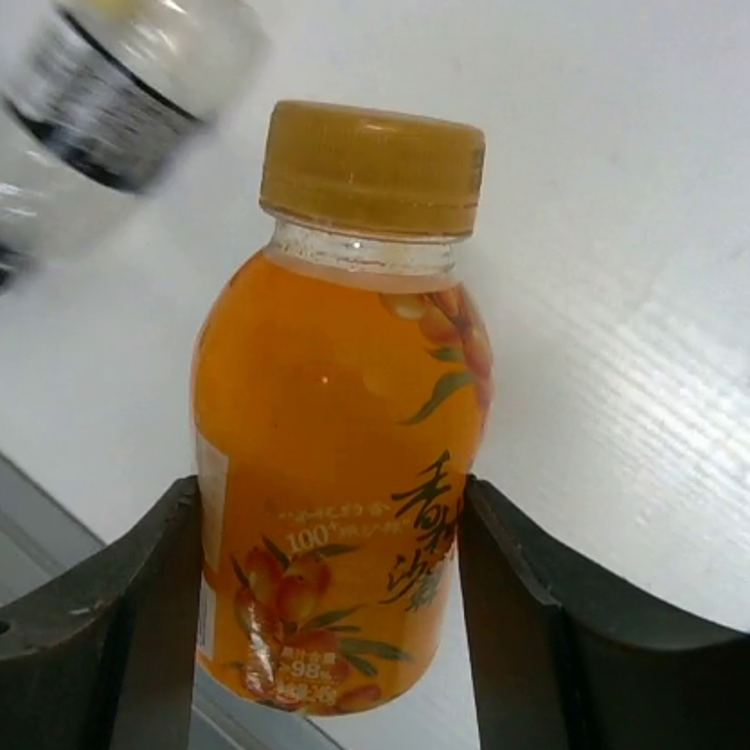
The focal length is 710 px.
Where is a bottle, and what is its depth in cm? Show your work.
Position in the image: (344, 472)
Edges: (295, 711), (380, 113)
Apparent size = sqrt((380 - 295)**2 + (711 - 113)**2) = 604 px
Actual size ~ 11.4 cm
Depth = focal length * actual size / apparent size = 710 * 11.4 / 604 = 13.4 cm
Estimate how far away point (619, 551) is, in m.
0.241
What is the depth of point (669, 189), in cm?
23.6
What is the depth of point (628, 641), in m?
0.064
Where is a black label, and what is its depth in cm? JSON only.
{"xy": [103, 103], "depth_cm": 24.0}
